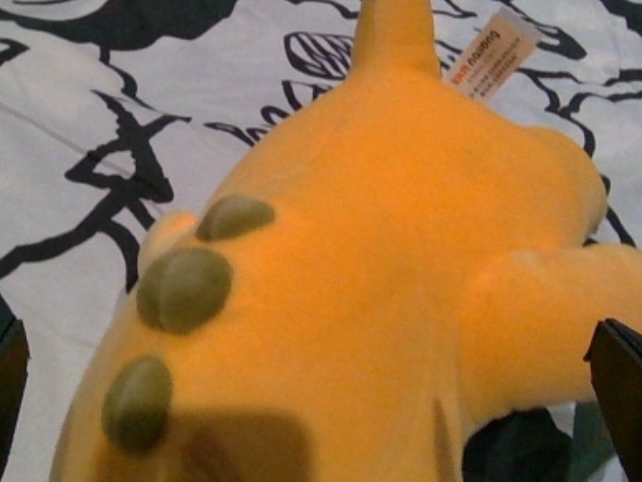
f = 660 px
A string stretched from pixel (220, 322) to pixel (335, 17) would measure 0.51 m.
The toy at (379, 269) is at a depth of 0.17 m.
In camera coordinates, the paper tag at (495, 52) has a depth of 0.26 m.
